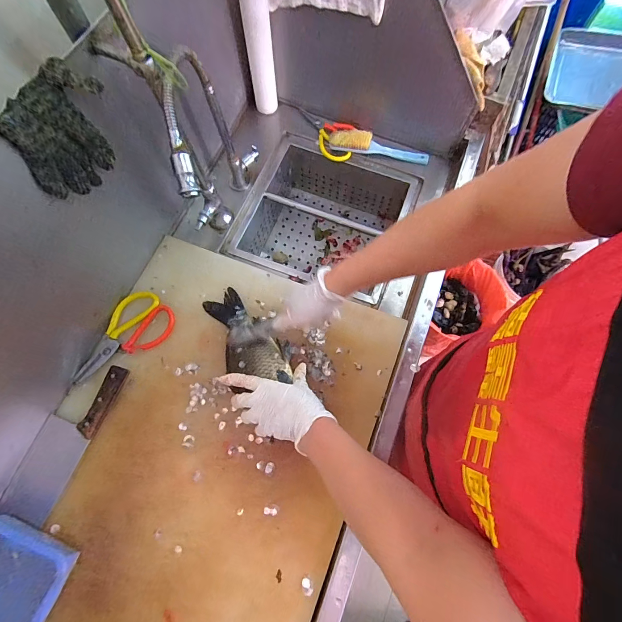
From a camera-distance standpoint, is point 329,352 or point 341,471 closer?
point 341,471

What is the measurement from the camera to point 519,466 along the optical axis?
190mm

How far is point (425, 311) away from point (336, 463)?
0.34m

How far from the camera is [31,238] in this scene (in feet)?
1.75

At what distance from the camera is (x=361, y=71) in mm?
675

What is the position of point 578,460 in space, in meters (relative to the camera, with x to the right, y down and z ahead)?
(0.140, 0.078, 0.164)

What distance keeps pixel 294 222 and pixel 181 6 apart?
0.45 meters

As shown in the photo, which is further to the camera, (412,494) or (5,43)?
(5,43)

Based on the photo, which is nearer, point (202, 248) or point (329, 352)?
point (329, 352)

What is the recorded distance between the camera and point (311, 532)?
0.48 m

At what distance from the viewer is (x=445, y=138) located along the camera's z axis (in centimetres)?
73.6

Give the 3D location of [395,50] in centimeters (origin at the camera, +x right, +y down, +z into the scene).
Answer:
(15.7, -47.6, 62.0)

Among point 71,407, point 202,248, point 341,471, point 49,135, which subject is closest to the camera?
point 341,471

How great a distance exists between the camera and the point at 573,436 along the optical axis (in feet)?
0.56

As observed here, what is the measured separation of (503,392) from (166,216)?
0.63 m

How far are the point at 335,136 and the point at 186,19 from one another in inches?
13.21

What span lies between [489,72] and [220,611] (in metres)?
1.05

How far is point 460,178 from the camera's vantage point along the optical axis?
685 mm

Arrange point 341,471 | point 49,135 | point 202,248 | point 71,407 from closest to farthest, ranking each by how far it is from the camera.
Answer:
1. point 341,471
2. point 49,135
3. point 71,407
4. point 202,248

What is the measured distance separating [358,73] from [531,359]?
2.278ft

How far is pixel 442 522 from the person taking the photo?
0.28m

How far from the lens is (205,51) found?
666 millimetres

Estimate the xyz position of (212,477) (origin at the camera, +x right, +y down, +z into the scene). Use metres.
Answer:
(-0.156, 0.267, 0.522)
